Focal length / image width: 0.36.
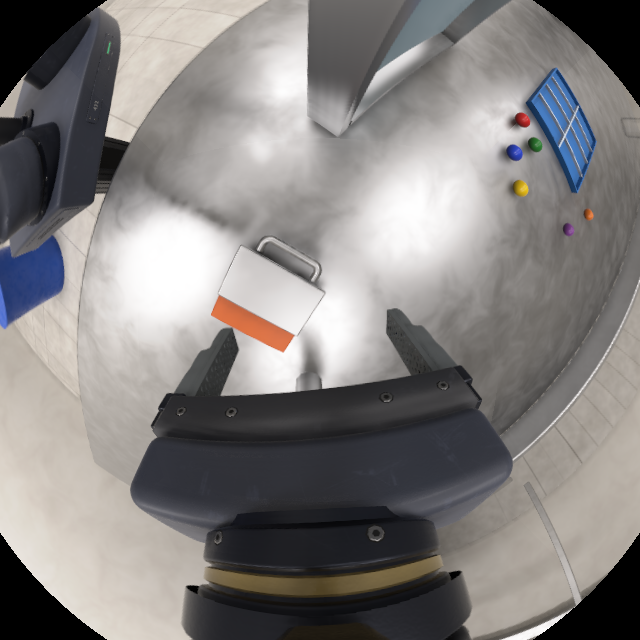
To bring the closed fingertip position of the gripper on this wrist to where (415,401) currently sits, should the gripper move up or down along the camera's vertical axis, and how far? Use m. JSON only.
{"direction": "down", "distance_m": 0.018}

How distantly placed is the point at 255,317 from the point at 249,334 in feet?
0.079

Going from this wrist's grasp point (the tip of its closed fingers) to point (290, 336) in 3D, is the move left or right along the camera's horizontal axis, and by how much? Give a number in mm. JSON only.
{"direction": "left", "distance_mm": 27}

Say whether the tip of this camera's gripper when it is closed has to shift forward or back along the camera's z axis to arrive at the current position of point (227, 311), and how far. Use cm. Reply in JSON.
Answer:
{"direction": "forward", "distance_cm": 8.6}

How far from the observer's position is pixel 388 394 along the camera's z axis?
0.069 metres

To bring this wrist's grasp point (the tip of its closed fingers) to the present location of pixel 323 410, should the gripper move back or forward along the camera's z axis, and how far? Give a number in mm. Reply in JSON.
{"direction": "back", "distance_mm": 97}

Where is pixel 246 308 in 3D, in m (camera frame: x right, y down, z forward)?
(-0.078, -0.012, 0.237)

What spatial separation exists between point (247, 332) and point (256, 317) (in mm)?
23

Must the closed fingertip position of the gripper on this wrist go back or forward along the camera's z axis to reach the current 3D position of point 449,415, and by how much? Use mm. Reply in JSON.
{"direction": "back", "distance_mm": 107}

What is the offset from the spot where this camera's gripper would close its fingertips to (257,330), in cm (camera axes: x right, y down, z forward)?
(-6.6, 0.5, 9.8)

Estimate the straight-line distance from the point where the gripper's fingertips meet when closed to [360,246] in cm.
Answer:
12.0

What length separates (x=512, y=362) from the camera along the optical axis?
32.6 centimetres

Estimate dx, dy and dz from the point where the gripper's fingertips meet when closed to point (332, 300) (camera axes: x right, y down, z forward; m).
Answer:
(0.021, -0.029, 0.094)

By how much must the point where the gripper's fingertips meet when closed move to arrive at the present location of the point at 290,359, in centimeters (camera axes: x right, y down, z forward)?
(-3.0, 4.2, 12.5)

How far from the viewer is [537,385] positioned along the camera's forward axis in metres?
0.375

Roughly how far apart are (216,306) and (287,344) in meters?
0.095

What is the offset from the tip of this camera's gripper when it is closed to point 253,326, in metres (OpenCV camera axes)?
(-0.070, 0.000, 0.096)

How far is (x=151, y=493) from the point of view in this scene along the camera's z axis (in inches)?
1.48

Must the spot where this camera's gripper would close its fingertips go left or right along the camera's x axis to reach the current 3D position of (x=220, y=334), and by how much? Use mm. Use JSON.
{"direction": "left", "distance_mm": 61}

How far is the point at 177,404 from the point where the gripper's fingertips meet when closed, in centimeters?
10.6
